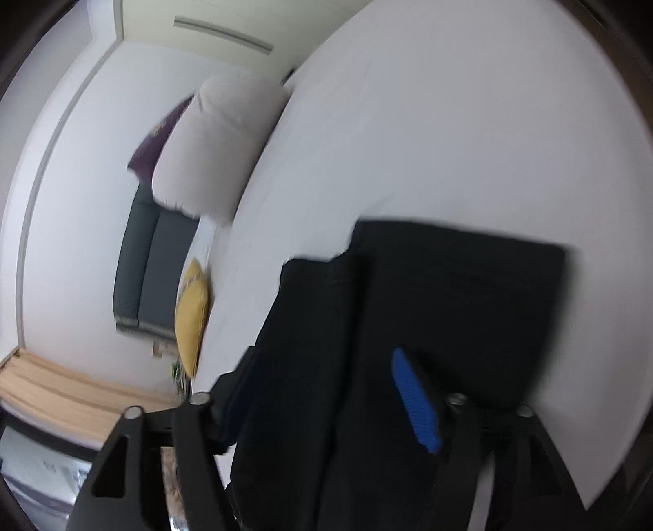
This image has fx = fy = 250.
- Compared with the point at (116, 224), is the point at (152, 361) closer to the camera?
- No
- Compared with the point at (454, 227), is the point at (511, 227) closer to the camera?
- Yes
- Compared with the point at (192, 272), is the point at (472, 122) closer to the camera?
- Yes
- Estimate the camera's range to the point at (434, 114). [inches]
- 7.2 in
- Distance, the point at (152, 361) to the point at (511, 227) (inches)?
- 108.4 in
